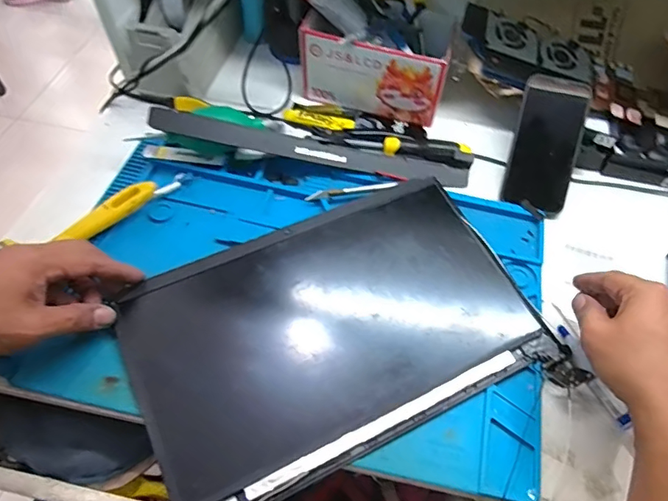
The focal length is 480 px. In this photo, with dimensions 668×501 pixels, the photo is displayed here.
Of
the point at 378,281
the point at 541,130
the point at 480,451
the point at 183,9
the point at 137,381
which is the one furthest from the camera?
the point at 183,9

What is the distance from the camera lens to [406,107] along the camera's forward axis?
2.008 ft

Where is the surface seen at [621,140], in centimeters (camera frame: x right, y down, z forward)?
(35.1, -13.4, 56.7)

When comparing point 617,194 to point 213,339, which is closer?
point 213,339

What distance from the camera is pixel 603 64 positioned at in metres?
0.602

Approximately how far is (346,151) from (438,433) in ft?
1.089

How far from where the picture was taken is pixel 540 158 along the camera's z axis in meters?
0.536

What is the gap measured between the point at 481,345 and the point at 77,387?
0.361 m

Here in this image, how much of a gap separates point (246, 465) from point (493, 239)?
1.104 ft

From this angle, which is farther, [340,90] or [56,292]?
[340,90]

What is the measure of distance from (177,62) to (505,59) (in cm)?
37.9

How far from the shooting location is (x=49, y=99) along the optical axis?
182.5 centimetres

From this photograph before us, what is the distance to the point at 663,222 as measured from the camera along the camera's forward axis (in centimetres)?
53.6

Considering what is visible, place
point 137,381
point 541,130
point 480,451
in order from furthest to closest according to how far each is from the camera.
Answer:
1. point 541,130
2. point 137,381
3. point 480,451

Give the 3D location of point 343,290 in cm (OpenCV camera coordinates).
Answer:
(1.0, 4.0, 46.6)

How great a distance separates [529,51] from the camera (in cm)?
57.9

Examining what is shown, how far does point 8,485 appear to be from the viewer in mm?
393

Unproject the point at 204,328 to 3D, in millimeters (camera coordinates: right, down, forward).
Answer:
(-119, 74, 447)

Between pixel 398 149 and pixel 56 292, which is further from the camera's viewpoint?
pixel 398 149

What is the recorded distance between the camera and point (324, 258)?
0.483 m

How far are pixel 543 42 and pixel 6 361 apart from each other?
2.191 ft

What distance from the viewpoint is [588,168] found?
0.585 meters

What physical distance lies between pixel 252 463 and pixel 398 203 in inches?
11.73
